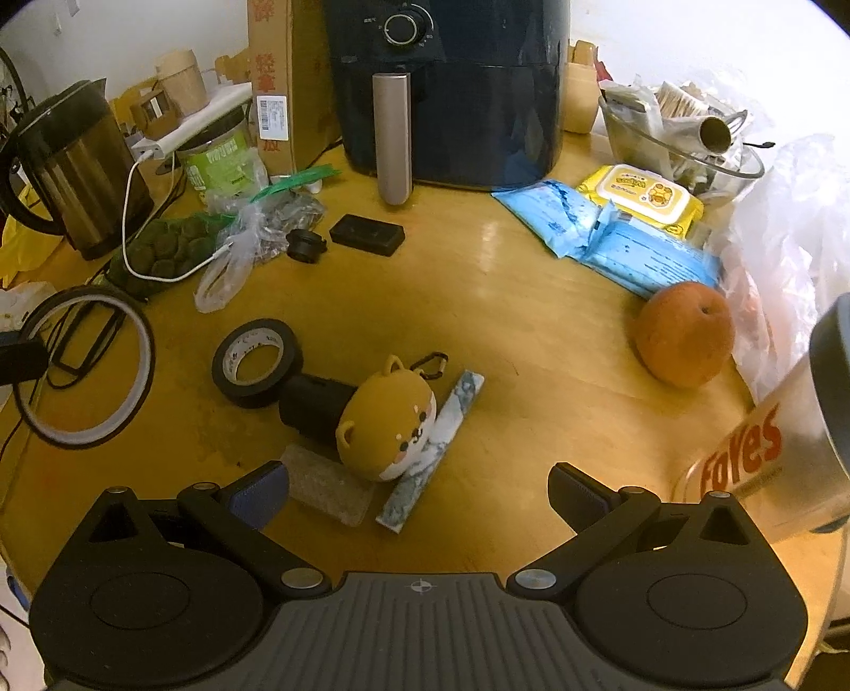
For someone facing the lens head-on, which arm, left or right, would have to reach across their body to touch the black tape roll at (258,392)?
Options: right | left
left

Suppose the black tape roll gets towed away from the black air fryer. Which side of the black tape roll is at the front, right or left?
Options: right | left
left

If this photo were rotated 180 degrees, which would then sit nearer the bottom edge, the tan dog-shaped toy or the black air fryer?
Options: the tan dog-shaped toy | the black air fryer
the black air fryer

